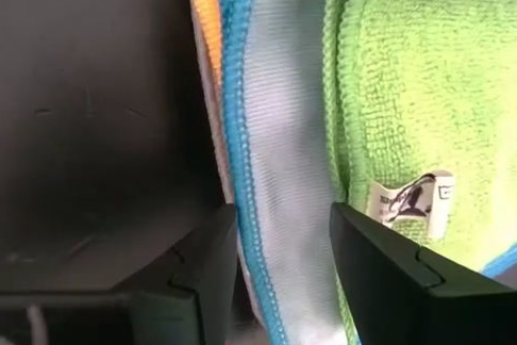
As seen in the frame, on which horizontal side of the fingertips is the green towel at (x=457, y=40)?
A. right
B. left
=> A.
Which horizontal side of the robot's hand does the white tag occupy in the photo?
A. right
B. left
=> A.
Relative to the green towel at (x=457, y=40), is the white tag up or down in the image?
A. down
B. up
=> A.
